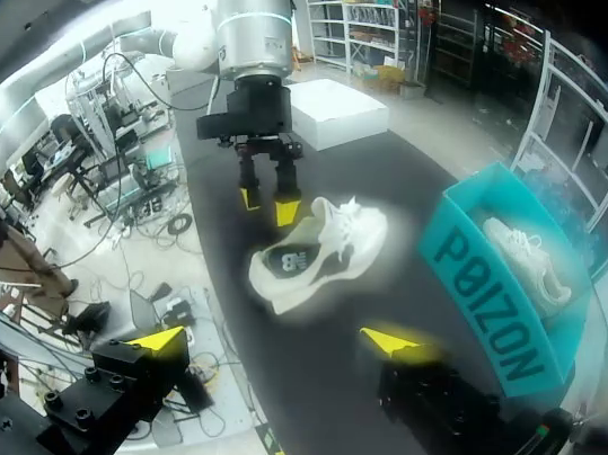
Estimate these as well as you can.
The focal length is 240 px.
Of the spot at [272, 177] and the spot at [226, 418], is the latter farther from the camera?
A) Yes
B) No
A
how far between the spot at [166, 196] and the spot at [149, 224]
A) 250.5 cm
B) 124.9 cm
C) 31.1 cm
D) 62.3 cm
C
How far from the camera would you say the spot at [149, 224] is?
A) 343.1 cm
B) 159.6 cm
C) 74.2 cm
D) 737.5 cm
B
